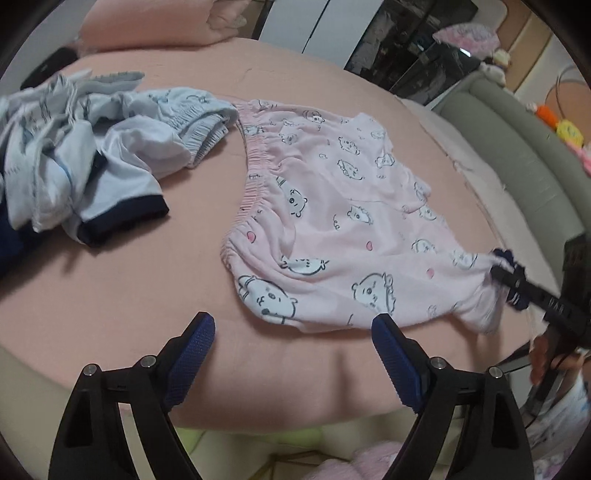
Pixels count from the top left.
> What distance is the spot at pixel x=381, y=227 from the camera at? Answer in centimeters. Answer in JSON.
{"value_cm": 23}
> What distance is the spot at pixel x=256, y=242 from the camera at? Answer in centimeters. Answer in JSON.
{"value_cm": 15}
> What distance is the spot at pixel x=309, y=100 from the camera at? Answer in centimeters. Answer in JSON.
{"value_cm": 41}
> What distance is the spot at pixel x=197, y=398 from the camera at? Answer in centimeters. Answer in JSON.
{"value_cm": 10}
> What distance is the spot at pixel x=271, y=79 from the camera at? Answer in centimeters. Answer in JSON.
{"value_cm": 42}
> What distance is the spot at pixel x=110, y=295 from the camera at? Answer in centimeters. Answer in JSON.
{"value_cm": 11}
